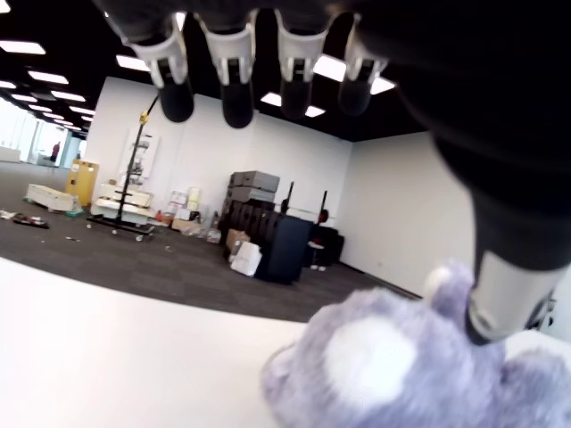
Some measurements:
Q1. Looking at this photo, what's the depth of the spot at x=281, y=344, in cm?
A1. About 39.7cm from the camera.

